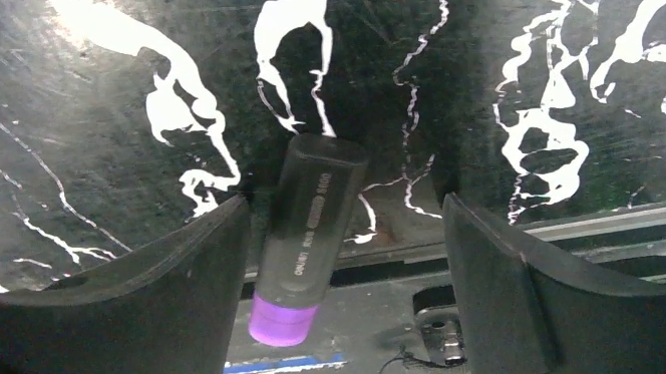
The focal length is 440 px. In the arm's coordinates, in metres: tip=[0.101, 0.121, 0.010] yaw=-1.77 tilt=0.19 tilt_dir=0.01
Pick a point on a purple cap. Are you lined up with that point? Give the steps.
Purple cap: at (280, 324)
Going straight down, the gripper lands at: (330, 197)
Offset right in the image ≈ -0.020 m
Offset up in the image ≈ -0.052 m
Image right, in the arm's axes = (cos(yaw), sin(yaw)) = (cos(-1.77), sin(-1.77)) = (-0.198, -0.980)
Image up, in the arm's axes = (-sin(yaw), cos(yaw)) = (0.980, -0.198)
Move = offset right × image right + offset up × image up = -0.020 × (-0.198, -0.980) + (-0.052) × (0.980, -0.198) = (-0.047, 0.030) m
Target = tip + move = (0.101, 0.121) + (-0.047, 0.030) = (0.054, 0.151) m
Distance to move = √((-0.047)² + 0.030²) = 0.056 m
Lined up (within 0.02 m)? 0.056 ≥ 0.02, so no
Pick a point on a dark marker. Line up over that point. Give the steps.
Dark marker: at (325, 165)
Going straight down, the gripper lands at: (330, 197)
Offset right in the image ≈ 0.000 m
Offset up in the image ≈ 0.021 m
Image right, in the arm's axes = (cos(yaw), sin(yaw)) = (cos(-1.77), sin(-1.77)) = (-0.198, -0.980)
Image up, in the arm's axes = (-sin(yaw), cos(yaw)) = (0.980, -0.198)
Move = offset right × image right + offset up × image up = 0.000 × (-0.198, -0.980) + 0.021 × (0.980, -0.198) = (0.021, -0.004) m
Target = tip + move = (0.101, 0.121) + (0.021, -0.004) = (0.122, 0.117) m
Distance to move = √(0.021² + (-0.004)²) = 0.021 m
Lined up already (within 0.02 m)? 0.021 ≥ 0.02, so no
